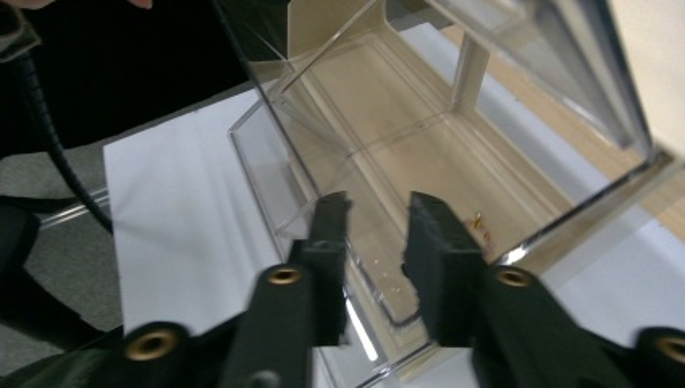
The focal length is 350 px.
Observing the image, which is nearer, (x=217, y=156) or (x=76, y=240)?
(x=217, y=156)

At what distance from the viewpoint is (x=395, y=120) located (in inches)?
10.52

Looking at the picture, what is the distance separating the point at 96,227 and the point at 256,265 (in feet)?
4.133

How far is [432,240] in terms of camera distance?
0.083 meters

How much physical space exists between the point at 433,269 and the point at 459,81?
19.8cm

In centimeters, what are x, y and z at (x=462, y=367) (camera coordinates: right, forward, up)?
(10.0, 28.8, -14.3)

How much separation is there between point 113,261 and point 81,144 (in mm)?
446

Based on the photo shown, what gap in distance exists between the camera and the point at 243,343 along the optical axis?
5.4 cm

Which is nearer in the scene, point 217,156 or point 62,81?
point 217,156

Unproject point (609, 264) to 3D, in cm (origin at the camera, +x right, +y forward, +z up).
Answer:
(24.6, 32.0, -6.5)

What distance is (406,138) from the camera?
258mm

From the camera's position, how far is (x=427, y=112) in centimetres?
26.7

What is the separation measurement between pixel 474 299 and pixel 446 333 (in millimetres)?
11

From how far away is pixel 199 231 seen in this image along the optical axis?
1.277ft

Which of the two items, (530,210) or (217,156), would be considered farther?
(217,156)

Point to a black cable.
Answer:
(49,128)

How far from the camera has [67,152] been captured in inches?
60.13

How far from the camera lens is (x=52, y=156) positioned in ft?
0.979
